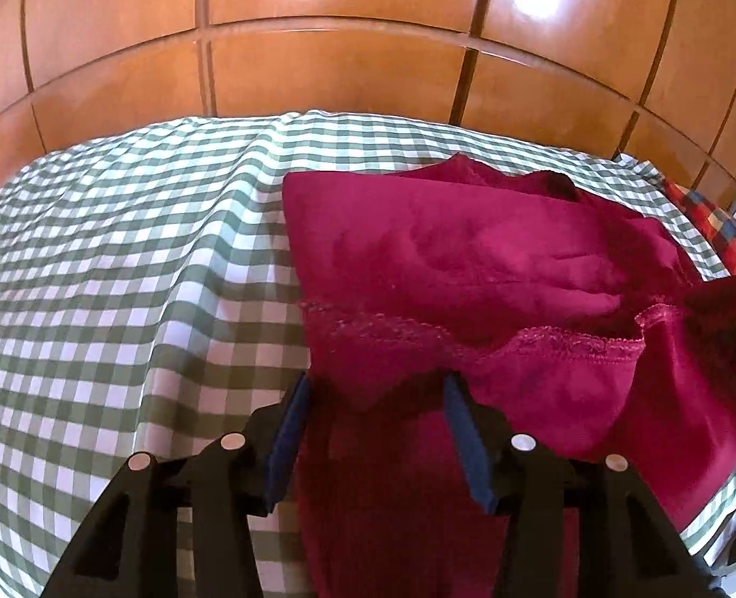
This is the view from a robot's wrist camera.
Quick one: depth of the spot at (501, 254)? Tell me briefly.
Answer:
The spot at (501, 254) sits about 19 cm away.
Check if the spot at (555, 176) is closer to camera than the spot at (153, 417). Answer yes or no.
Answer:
no
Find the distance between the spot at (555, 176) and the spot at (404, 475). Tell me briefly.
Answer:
My estimate is 30 cm.
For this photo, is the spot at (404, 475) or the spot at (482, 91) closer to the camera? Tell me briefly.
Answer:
The spot at (404, 475), by the look of it.
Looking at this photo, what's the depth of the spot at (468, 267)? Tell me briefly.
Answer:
Around 18 cm.
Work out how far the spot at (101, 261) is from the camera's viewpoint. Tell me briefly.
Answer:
That's 21 cm.
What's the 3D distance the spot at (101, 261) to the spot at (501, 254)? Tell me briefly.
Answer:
Looks like 31 cm.
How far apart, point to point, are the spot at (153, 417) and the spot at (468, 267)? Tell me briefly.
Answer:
The distance is about 19 cm.
